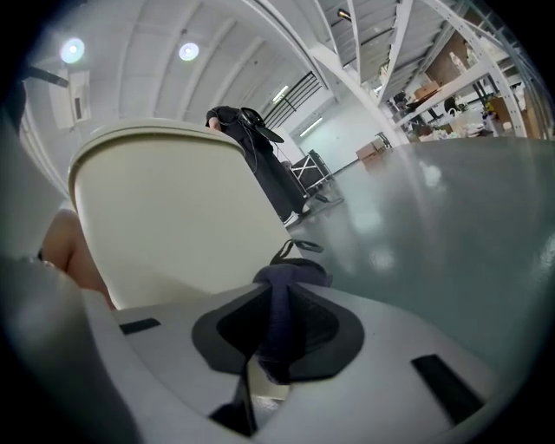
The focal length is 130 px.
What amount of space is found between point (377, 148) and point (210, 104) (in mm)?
6793

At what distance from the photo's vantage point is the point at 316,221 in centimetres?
90.3

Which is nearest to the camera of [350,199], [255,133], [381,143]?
[350,199]

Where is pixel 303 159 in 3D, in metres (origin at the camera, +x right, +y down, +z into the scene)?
(0.505, -1.154, 2.474)

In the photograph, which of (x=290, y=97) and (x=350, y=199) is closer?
(x=350, y=199)

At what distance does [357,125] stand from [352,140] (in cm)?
64.5

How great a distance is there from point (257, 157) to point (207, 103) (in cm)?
641.3

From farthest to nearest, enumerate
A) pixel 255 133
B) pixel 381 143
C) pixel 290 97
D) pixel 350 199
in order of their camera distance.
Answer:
pixel 290 97 → pixel 381 143 → pixel 255 133 → pixel 350 199

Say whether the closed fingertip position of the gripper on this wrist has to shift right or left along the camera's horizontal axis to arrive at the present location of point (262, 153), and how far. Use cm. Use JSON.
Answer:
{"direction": "left", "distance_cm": 13.8}

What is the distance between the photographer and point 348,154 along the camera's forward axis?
4587 millimetres

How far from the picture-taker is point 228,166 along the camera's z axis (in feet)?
0.544

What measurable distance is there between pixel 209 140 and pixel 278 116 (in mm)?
5925

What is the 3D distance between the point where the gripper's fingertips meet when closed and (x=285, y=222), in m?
1.117

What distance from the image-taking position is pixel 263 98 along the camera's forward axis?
558.7 cm

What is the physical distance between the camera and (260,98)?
18.068 ft

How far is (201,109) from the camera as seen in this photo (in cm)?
443.0

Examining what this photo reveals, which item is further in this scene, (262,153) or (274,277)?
(262,153)

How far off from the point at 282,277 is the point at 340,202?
0.981 meters

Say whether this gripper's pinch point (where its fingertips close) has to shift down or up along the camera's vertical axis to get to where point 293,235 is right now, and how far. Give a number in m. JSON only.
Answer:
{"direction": "down", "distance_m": 0.078}

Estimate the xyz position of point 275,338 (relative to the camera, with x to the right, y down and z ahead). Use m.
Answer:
(-0.003, 0.100, 0.084)

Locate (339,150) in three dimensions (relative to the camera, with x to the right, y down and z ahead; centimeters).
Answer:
(245.9, -271.6, 468.0)

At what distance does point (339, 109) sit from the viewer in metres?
3.939

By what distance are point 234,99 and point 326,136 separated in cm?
474.8

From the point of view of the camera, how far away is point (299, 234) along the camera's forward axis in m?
0.860

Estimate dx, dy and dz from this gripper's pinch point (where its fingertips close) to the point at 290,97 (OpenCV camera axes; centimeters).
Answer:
(43.8, -464.7, 384.2)

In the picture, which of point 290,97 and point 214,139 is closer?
point 214,139

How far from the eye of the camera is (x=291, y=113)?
13.698 ft
